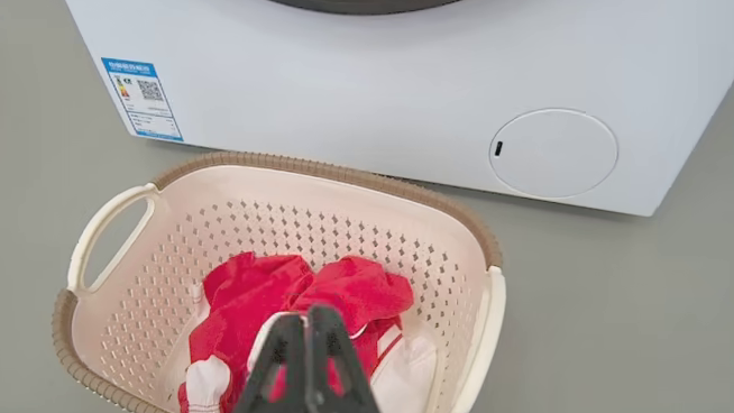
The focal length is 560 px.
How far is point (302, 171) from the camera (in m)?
0.457
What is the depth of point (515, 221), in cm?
57.6
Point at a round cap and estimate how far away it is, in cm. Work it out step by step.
Position in the image: (552, 155)
Endpoints: (490, 147), (617, 161)
Span in the image = sqrt((617 - 490)**2 + (161 - 147)**2) = 128 px
Real span ~ 11.3 cm
Depth = focal length * real span / span in the image = 560 * 11.3 / 128 = 49.4 cm
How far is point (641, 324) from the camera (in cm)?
49.3
